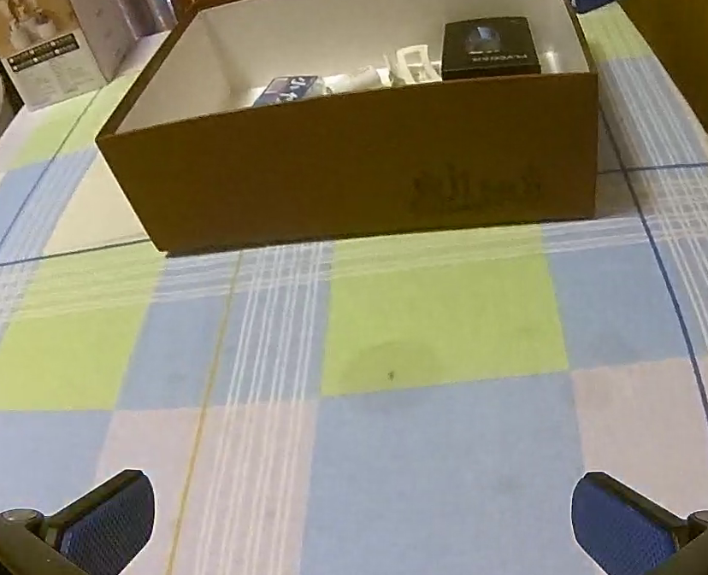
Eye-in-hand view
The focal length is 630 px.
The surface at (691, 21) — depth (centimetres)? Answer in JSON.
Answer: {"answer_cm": 73.8}
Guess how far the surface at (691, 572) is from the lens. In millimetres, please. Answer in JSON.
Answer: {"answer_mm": 65}
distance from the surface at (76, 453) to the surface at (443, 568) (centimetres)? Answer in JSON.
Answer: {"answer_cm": 23.7}
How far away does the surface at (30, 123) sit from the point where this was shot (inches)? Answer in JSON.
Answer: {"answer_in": 28.0}
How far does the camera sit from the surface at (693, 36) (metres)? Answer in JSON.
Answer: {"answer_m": 0.753}
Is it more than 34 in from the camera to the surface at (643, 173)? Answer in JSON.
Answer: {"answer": false}
